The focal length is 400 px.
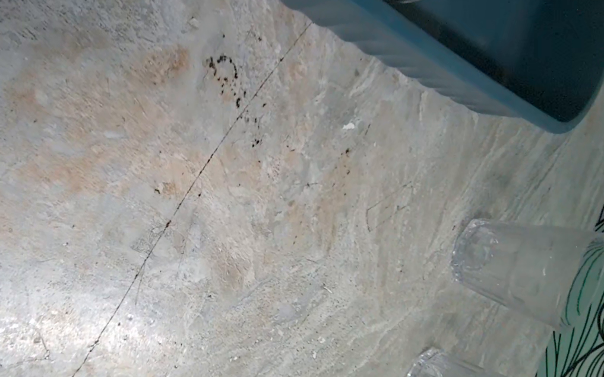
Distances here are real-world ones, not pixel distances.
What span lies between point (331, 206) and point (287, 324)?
0.088 m

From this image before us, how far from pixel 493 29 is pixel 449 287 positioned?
222mm

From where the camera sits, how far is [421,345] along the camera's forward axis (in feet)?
1.432

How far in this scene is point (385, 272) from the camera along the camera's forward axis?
36.9 centimetres

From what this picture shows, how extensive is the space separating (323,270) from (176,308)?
125 millimetres

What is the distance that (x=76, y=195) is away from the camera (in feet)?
0.588

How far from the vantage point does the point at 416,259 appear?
1.302 ft

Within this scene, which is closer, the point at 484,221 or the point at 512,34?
the point at 512,34

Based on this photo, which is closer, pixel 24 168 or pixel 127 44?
pixel 24 168

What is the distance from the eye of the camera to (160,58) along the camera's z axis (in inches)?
7.85

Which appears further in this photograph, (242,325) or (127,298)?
(242,325)

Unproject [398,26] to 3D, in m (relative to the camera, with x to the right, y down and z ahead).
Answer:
(0.039, -0.066, 0.202)

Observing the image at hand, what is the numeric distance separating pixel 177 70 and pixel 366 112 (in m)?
0.150

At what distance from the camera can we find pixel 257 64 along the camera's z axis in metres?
0.241

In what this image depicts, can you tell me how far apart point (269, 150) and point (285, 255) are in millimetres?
72

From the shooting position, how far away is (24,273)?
166mm

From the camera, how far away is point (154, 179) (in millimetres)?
207

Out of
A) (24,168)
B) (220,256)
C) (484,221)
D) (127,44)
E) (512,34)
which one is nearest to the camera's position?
(24,168)

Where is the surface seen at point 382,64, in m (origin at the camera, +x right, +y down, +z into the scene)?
(0.051, -0.079, 0.314)

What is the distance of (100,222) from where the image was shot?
189 millimetres

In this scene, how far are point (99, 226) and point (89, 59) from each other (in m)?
0.077

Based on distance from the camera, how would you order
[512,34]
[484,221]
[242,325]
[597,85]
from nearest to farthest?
[242,325], [597,85], [512,34], [484,221]

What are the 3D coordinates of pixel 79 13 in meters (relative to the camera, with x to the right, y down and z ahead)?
(-0.100, -0.074, 0.170)
